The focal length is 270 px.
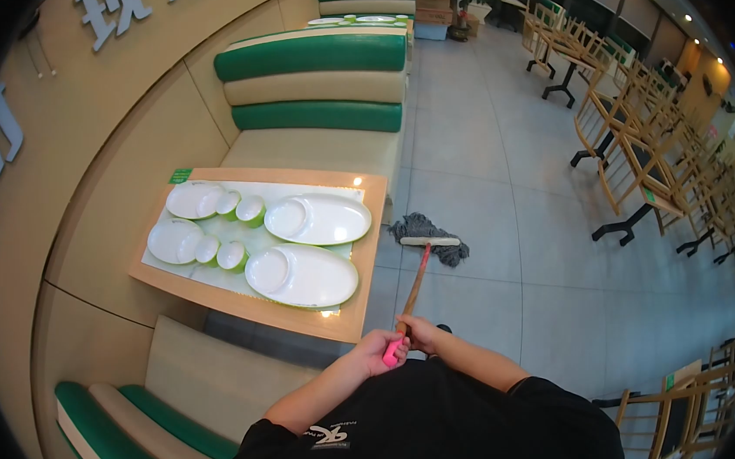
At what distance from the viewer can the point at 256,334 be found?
127.5 cm

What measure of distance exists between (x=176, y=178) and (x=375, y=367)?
3.997 ft

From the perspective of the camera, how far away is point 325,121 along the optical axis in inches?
55.17

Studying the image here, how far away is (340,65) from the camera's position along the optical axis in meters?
1.115

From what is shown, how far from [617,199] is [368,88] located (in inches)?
62.60

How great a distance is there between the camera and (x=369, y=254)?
2.649 feet

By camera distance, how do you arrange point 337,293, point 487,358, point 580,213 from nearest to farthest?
point 487,358 → point 337,293 → point 580,213

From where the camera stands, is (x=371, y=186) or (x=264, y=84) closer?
(x=371, y=186)

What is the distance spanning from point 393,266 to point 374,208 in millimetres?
719

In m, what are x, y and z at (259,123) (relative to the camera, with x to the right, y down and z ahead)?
(-0.651, -0.647, 1.435)

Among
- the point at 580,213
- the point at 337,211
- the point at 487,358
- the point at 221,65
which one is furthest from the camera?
the point at 580,213

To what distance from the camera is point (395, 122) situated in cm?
136.8

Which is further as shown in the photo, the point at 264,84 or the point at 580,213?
the point at 580,213

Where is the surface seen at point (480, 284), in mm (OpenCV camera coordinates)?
(657, 316, 1432)

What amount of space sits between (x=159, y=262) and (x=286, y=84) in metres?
1.047

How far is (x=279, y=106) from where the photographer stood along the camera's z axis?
1.354 m

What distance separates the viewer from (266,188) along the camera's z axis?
88.8cm

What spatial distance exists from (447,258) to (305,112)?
1.161 metres

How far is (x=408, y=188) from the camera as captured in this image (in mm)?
1754

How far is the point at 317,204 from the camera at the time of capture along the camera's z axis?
0.864 metres

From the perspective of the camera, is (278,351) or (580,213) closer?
(278,351)

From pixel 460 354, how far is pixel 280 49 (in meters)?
1.436

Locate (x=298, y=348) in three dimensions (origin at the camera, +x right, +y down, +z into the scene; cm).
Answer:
(-37.8, 64.1, 130.7)
